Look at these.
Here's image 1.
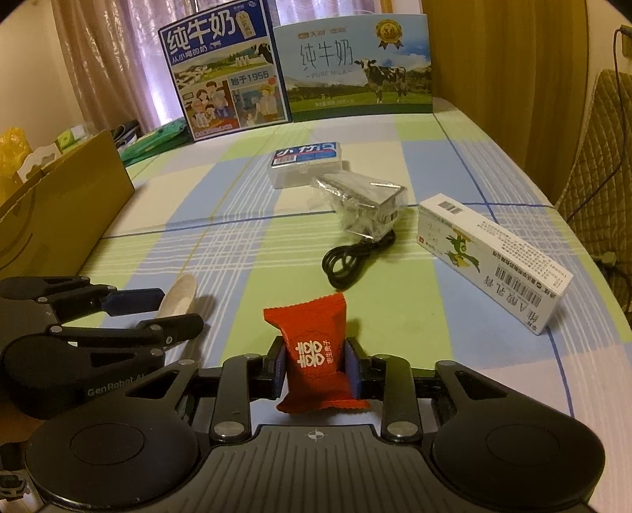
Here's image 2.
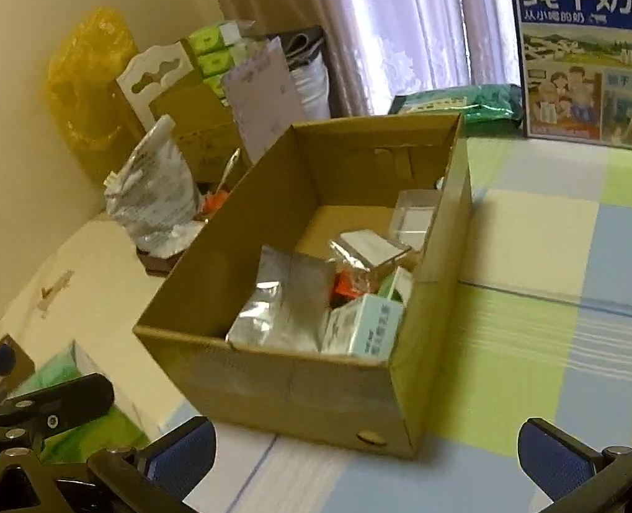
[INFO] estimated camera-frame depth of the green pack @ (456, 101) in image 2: 67.5 centimeters.
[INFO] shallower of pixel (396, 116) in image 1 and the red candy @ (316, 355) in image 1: The red candy @ (316, 355) in image 1.
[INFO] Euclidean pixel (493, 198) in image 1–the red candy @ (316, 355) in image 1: 25.7 centimeters.
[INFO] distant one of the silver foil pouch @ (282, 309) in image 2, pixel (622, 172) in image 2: Pixel (622, 172) in image 2.
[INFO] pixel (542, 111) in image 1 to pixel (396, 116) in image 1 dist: 47.2 centimeters.
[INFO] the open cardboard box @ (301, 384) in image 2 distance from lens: 29.8 centimeters.
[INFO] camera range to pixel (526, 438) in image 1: 4.4 centimeters.
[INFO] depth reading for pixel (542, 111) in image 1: 51.5 centimeters.
